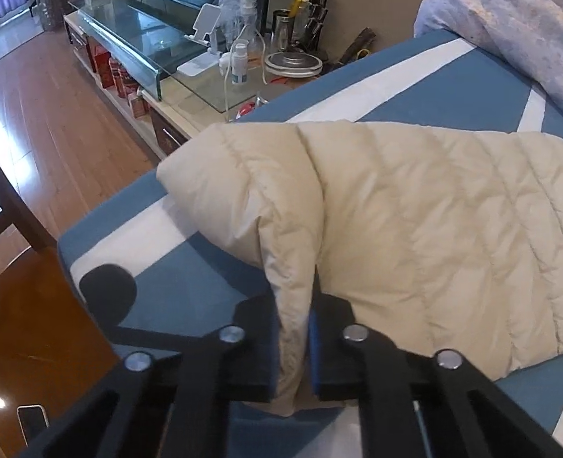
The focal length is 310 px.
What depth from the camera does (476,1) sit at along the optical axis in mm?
270

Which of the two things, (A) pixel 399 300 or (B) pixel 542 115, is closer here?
(A) pixel 399 300

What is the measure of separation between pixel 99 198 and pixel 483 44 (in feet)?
3.917

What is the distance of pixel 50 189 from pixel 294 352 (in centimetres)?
131.5

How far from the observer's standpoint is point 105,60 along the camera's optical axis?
1011 mm

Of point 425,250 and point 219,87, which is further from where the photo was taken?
point 219,87

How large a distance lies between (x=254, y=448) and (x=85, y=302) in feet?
0.320

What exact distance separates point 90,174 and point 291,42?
0.907 meters

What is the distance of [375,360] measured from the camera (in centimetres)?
7.1

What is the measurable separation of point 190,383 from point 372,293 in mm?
83

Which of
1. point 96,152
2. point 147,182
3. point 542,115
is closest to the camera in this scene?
point 147,182

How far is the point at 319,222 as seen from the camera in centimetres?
12.4

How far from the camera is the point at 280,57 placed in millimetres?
651

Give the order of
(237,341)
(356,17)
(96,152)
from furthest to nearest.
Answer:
(96,152) > (356,17) > (237,341)

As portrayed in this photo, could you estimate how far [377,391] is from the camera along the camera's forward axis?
0.198ft

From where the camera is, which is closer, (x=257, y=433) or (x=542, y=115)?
(x=257, y=433)

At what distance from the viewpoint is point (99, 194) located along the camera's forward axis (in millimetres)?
996

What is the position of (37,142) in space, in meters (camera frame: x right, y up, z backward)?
(-1.209, 0.386, -1.100)

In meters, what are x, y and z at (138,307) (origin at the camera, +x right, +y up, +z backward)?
(-0.062, -0.035, -0.120)

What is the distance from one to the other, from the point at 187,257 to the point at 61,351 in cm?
44.9

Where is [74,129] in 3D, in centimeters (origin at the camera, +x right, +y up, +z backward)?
(-98.8, 44.1, -114.4)

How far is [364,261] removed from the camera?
0.126m

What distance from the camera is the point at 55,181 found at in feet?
3.303
